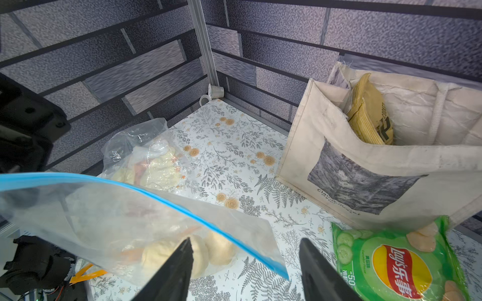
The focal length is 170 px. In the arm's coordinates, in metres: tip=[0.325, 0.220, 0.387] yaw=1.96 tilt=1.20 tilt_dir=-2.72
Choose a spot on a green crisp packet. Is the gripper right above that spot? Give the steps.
Green crisp packet: at (399, 265)
Going straight down, the gripper lands at: (258, 298)
Gap right in the picture ≈ 0.247 m
Gap up in the picture ≈ 0.035 m
Picture right, in the arm's axes = (cos(yaw), sin(yaw)) = (cos(1.96), sin(1.96)) = (-0.379, 0.925)
Picture up, in the arm's axes = (-sin(yaw), cos(yaw)) = (-0.925, -0.379)
Move = gap right * picture right + gap up * picture up = 0.247 * (-0.379, 0.925) + 0.035 * (-0.925, -0.379) = (-0.126, 0.215) m
Goal = tip + move = (0.325, 0.220) + (-0.126, 0.215) = (0.199, 0.435) m
Distance to move = sqrt((-0.126)^2 + 0.215^2) = 0.249 m
Lined up (within 0.02 m)? 0.249 >= 0.02, so no
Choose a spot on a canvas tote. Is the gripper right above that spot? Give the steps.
Canvas tote: at (365, 182)
Going straight down, the gripper lands at: (258, 298)
Gap right in the picture ≈ 0.214 m
Gap up in the picture ≈ 0.149 m
Picture right, in the arm's axes = (cos(yaw), sin(yaw)) = (cos(1.96), sin(1.96)) = (-0.379, 0.925)
Picture up, in the arm's axes = (-sin(yaw), cos(yaw)) = (-0.925, -0.379)
Move = gap right * picture right + gap up * picture up = 0.214 * (-0.379, 0.925) + 0.149 * (-0.925, -0.379) = (-0.219, 0.141) m
Goal = tip + move = (0.325, 0.220) + (-0.219, 0.141) = (0.106, 0.361) m
Distance to move = sqrt((-0.219)^2 + 0.141^2) = 0.260 m
Lined up (within 0.02 m)? 0.260 >= 0.02, so no
